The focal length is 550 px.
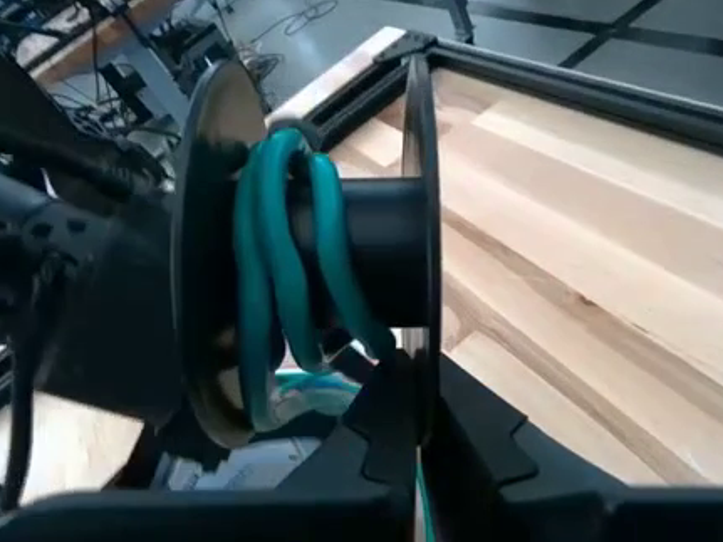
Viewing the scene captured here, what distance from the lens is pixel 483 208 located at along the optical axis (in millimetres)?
443

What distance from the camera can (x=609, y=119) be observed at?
443 mm

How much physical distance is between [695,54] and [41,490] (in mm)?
1961

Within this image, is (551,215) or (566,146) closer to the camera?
(551,215)

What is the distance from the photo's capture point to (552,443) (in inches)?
2.60

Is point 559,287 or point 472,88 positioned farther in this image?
point 472,88

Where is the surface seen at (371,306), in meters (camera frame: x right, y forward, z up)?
(0.002, 0.105, -0.007)

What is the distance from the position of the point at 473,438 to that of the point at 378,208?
0.050 meters

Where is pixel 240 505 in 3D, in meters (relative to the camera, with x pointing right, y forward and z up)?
(-0.008, 0.034, -0.015)

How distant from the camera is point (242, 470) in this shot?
0.982 feet

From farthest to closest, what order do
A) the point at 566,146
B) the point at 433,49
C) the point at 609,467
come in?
the point at 433,49
the point at 566,146
the point at 609,467

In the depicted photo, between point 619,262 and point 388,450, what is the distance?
1.090ft

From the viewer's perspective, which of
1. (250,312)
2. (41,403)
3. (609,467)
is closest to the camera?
(250,312)

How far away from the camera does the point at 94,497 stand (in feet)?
0.113

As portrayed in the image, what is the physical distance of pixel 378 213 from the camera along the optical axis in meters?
0.103

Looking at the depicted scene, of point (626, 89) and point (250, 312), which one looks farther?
point (626, 89)

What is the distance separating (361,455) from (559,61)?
7.121 ft

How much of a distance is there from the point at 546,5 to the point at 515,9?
14.3cm

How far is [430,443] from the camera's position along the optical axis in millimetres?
86

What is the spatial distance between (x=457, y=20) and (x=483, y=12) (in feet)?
1.570

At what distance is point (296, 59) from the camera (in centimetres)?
309.8

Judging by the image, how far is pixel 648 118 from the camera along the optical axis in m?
0.408

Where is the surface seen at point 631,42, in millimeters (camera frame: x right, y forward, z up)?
(922, 1838, 777)
